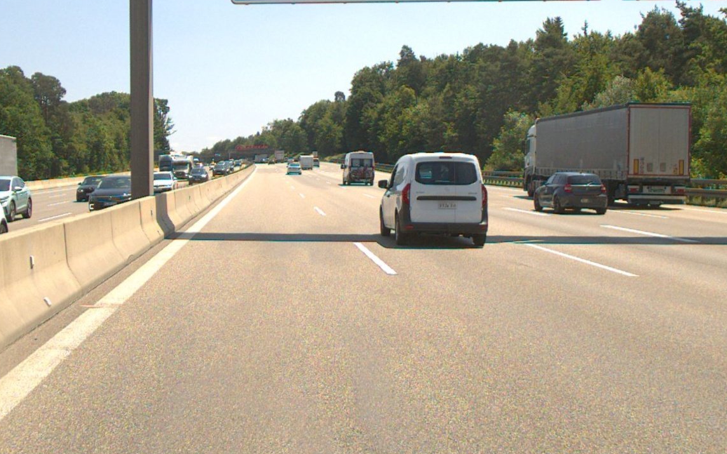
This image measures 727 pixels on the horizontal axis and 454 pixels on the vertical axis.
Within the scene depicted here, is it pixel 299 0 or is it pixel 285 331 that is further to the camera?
pixel 299 0

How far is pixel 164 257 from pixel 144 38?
30.5ft

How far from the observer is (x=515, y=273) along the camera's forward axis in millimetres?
15095

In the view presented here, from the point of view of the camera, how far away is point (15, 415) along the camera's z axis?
6.15m

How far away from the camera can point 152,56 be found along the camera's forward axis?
24.7 m

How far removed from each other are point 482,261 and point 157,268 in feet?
17.1

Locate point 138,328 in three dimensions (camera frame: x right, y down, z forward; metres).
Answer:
(-2.09, 0.90, 9.44)

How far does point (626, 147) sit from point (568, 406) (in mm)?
36259

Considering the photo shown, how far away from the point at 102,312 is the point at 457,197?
9.73m

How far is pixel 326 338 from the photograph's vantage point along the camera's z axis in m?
9.19

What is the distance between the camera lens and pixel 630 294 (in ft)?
41.5

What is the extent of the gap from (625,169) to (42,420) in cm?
3777

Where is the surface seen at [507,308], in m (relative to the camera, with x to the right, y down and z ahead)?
(1.56, 0.84, 11.34)

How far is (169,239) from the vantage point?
20.5 m

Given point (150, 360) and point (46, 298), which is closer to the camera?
point (150, 360)

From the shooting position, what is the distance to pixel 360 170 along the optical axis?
78.2 m

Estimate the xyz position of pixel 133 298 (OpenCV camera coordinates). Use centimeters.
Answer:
(-261, 78, 1158)

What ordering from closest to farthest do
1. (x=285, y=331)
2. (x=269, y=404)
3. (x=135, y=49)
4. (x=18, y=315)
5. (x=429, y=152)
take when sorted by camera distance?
(x=269, y=404)
(x=18, y=315)
(x=285, y=331)
(x=429, y=152)
(x=135, y=49)

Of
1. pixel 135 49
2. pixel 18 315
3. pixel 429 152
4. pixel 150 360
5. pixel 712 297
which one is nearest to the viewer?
pixel 150 360

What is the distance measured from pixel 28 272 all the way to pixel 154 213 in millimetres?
10785

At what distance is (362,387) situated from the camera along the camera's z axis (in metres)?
7.22

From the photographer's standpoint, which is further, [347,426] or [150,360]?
[150,360]

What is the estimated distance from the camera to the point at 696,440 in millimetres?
6011
